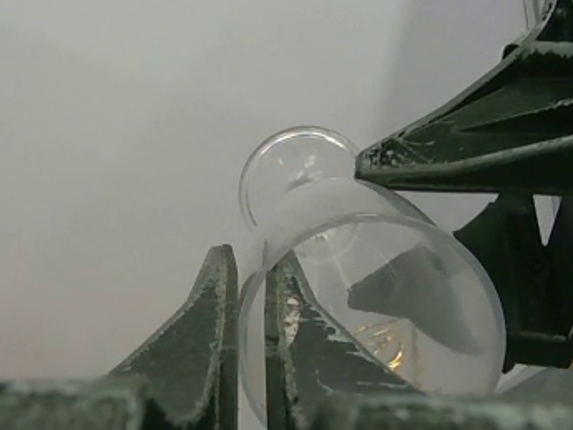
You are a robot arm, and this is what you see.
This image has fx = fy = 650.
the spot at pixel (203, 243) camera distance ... 675 mm
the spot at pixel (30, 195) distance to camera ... 588 mm
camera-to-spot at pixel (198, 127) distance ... 655 mm
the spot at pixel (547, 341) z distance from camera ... 241 mm
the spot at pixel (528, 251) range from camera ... 268 mm
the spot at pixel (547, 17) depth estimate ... 250 mm
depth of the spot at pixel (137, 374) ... 79 mm
